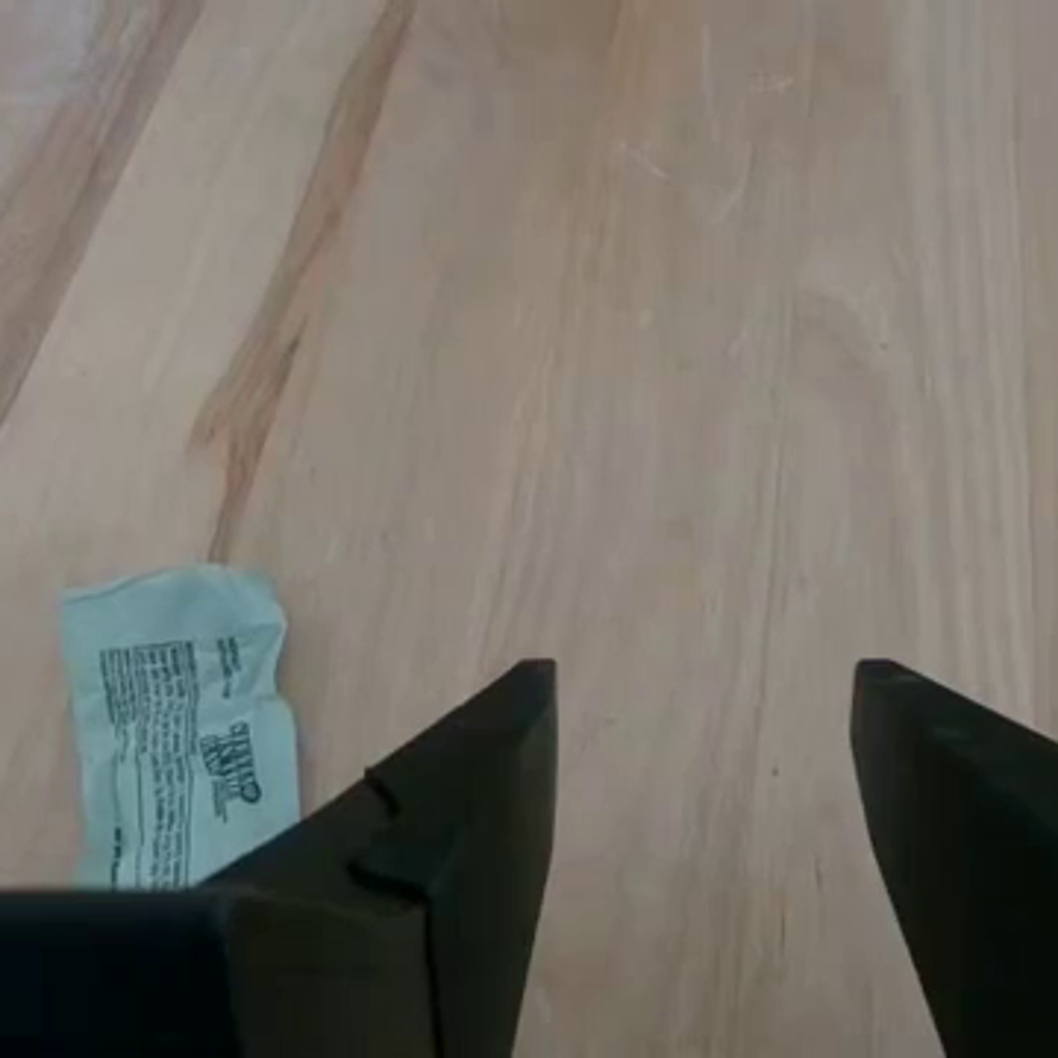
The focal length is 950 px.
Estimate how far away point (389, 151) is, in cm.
19.9
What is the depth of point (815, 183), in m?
0.202
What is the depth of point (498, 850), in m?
0.075
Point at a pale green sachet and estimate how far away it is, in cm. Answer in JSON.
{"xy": [177, 630], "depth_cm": 15.3}
